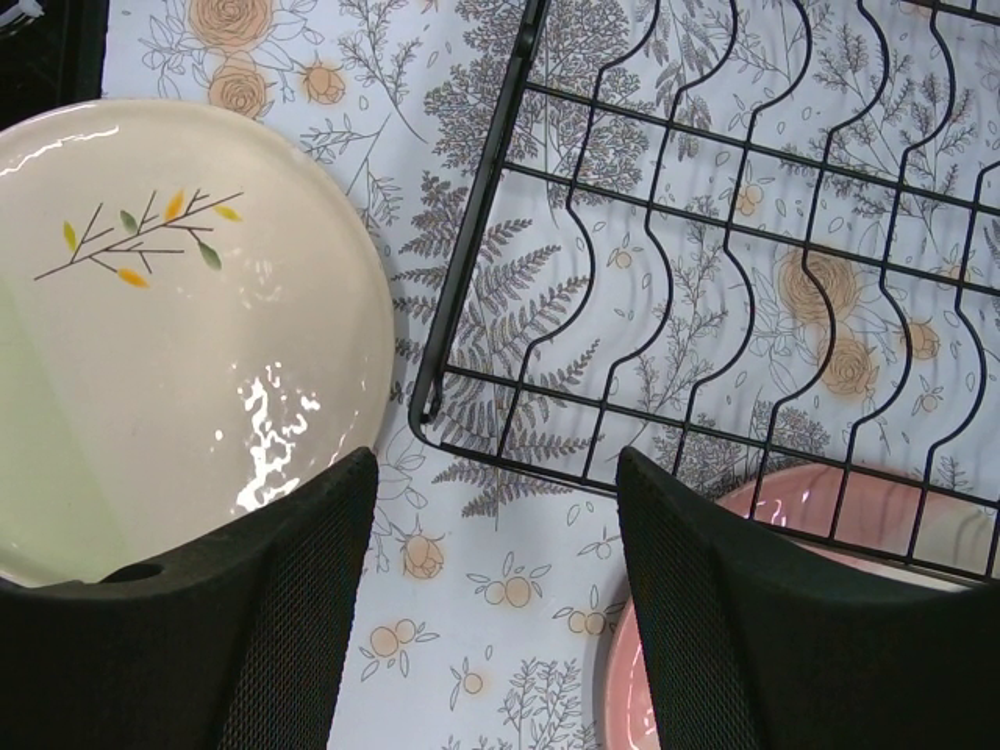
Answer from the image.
<question>Between the glossy plate at (x=797, y=499) and the rack at (x=841, y=292), which sits closer to the tool tip?</question>
<answer>the glossy plate</answer>
